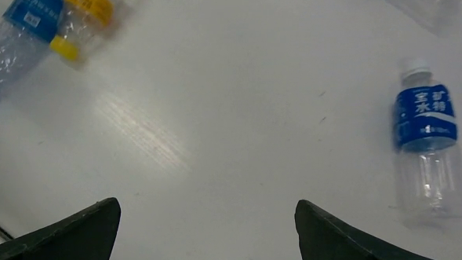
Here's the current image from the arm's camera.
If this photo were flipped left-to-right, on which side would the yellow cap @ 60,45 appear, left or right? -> right
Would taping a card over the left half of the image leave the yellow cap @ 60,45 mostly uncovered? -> no
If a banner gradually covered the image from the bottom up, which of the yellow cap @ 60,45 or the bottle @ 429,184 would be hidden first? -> the bottle
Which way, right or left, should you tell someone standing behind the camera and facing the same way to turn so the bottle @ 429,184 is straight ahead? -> right
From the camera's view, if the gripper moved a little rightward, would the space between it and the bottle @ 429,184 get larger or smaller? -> smaller
